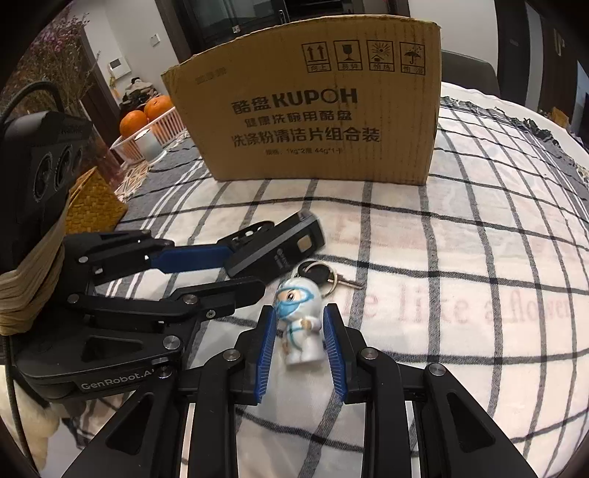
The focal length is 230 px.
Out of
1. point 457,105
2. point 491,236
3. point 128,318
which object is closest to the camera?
point 128,318

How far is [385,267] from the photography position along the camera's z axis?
0.481 ft

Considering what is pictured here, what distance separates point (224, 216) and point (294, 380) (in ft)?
0.53

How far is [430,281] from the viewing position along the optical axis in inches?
5.23

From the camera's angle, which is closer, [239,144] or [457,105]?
[239,144]

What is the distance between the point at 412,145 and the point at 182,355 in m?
0.20

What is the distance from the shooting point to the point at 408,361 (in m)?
0.11

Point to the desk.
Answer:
(460,265)

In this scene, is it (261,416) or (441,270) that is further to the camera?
(441,270)

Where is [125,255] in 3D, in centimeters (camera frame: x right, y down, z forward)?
(-10.5, 0.2, 11.0)

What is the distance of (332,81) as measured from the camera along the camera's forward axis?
0.12 m

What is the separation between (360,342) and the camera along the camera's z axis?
0.09 metres

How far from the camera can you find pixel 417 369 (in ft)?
0.23

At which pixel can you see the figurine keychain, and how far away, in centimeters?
(300, 324), 11.6 centimeters

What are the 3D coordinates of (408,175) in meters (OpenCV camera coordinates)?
(0.098, -0.069, 0.176)

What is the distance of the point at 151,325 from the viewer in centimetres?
7.7

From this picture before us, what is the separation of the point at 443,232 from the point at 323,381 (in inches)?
5.44

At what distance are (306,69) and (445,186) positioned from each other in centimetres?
16.1

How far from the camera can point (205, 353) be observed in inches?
5.38
